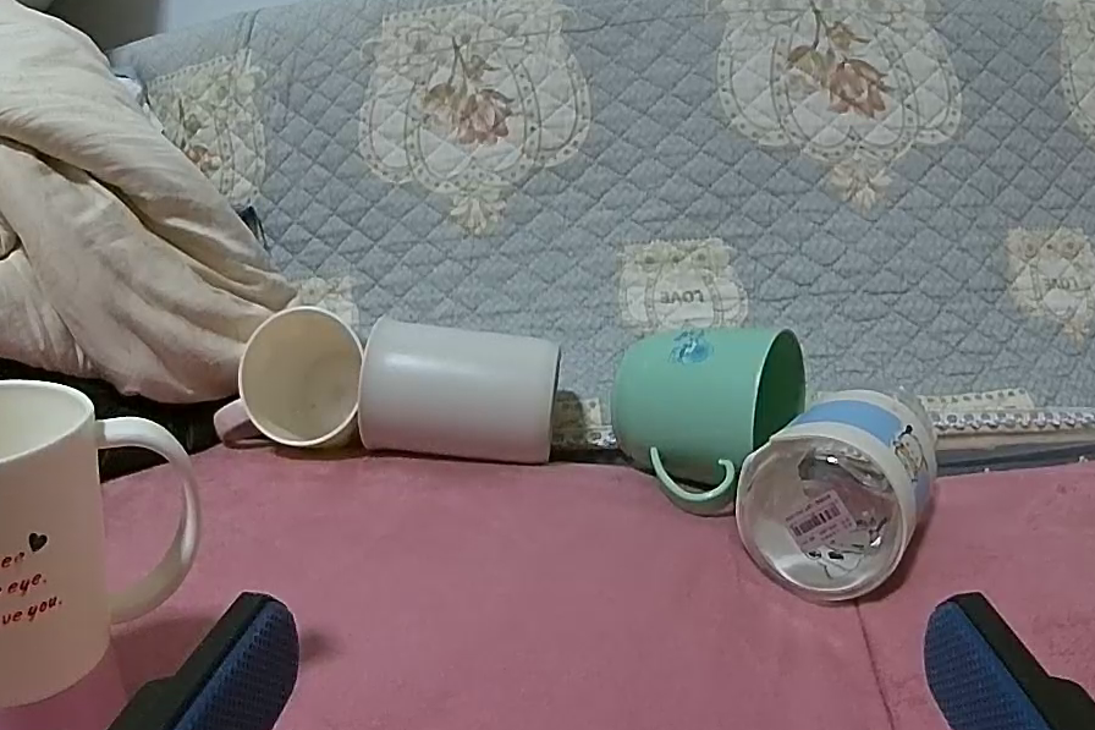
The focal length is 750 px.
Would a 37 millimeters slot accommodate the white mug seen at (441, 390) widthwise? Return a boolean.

False

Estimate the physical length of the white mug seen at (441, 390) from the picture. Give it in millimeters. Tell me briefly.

It measures roughly 109 millimeters.

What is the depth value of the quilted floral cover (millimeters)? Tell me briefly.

506 millimeters from the camera.

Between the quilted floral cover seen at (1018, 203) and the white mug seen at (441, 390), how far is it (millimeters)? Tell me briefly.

Just about 439 millimeters.

